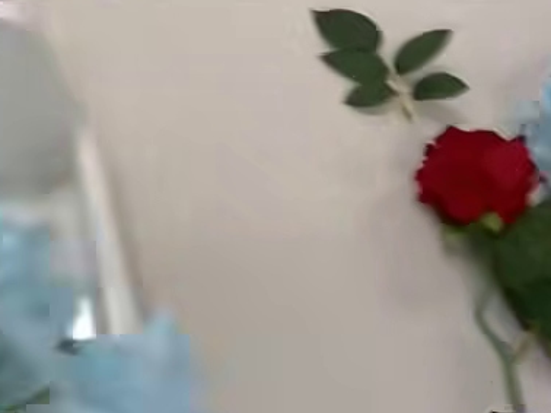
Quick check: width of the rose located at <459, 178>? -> Roughly 0.075 metres.
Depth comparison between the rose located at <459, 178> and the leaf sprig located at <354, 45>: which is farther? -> The leaf sprig.
